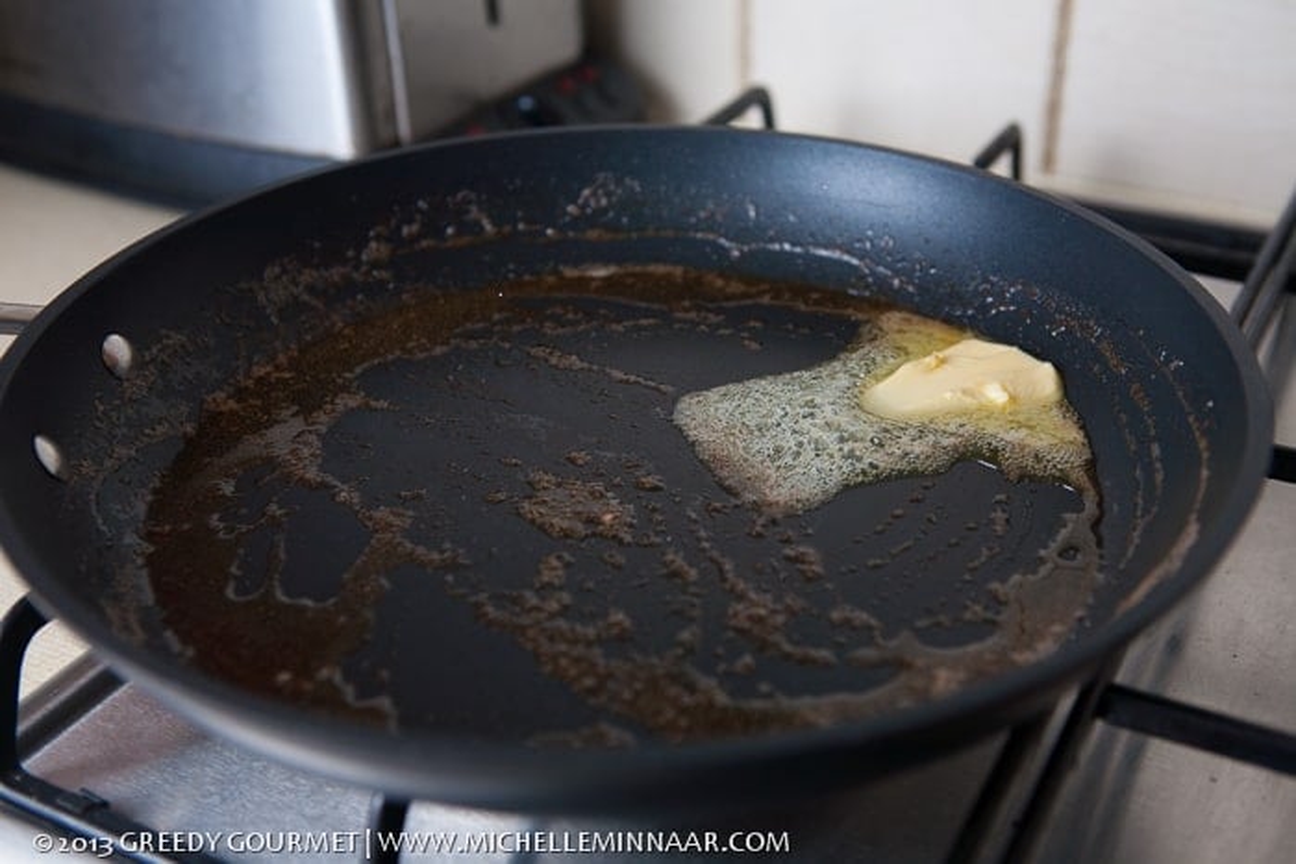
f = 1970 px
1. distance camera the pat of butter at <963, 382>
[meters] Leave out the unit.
0.452
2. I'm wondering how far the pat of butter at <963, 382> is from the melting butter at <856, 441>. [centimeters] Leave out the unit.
3.0
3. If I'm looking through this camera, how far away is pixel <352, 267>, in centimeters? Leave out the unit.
49.2
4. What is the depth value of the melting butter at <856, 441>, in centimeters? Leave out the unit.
44.4
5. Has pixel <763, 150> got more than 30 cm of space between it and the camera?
Yes.
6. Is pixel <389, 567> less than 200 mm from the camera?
No.
